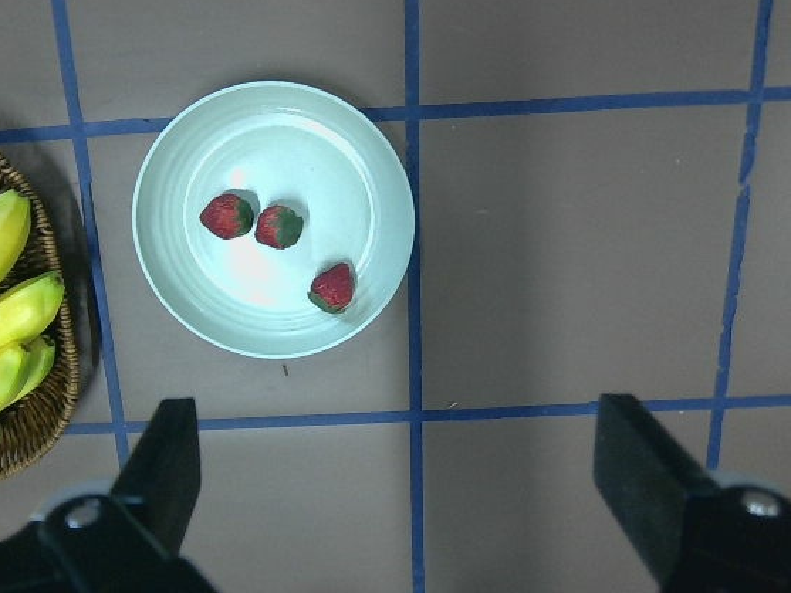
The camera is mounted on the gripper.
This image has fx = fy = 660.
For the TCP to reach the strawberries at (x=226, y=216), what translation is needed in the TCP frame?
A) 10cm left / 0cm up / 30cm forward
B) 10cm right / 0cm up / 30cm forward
A)
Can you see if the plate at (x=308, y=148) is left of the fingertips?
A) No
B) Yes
B)
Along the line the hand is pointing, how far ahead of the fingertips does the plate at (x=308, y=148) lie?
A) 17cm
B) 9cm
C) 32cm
C)
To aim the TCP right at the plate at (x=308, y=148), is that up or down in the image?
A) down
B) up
B)
